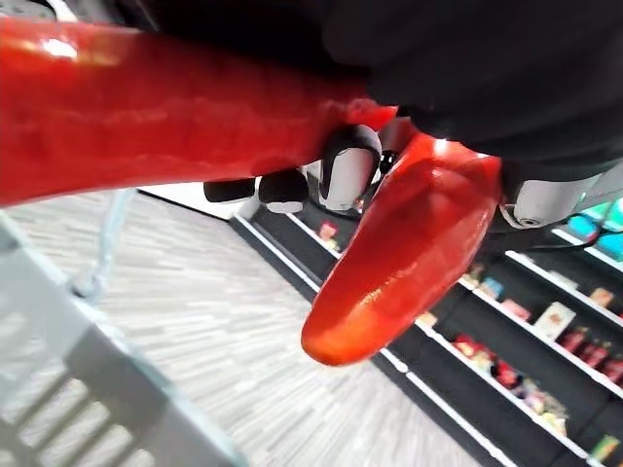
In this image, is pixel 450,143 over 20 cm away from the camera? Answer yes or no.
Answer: No
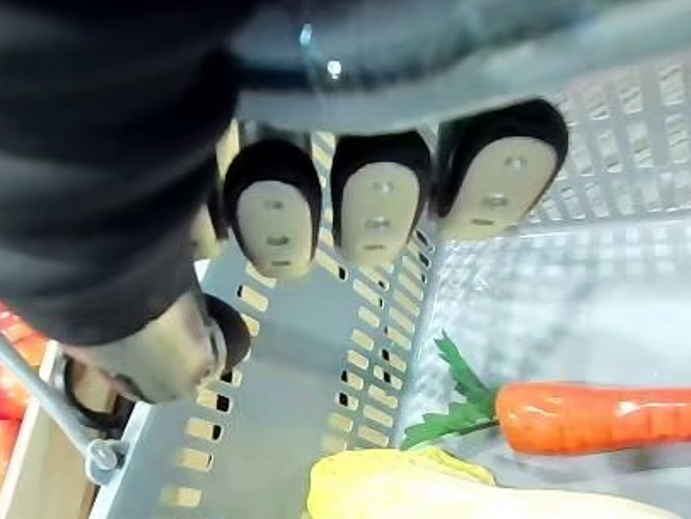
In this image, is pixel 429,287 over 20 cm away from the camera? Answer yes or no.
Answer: Yes
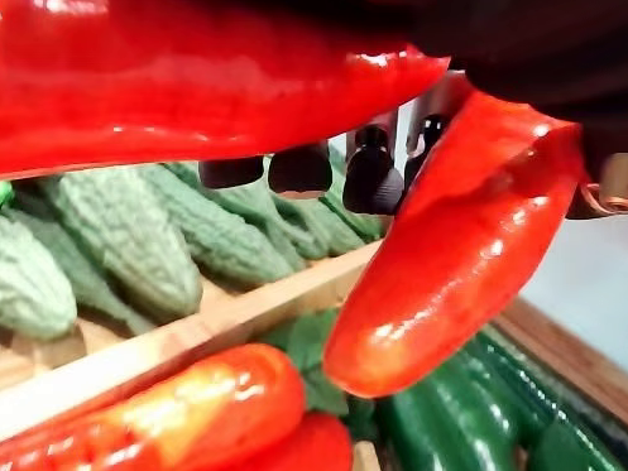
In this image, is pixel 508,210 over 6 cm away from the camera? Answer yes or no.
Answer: Yes
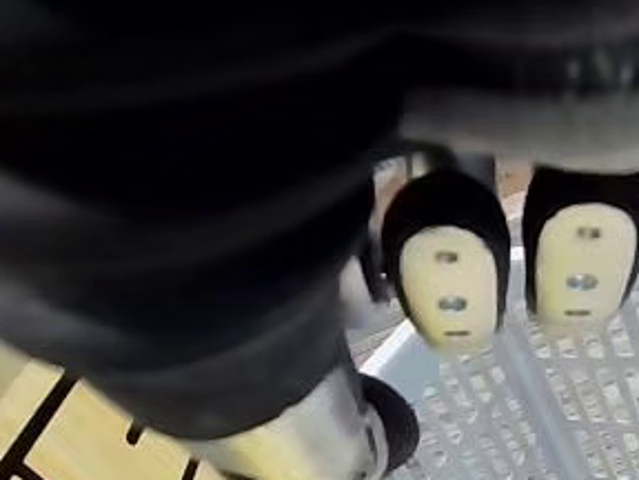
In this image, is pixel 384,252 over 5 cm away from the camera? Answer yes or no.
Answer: Yes
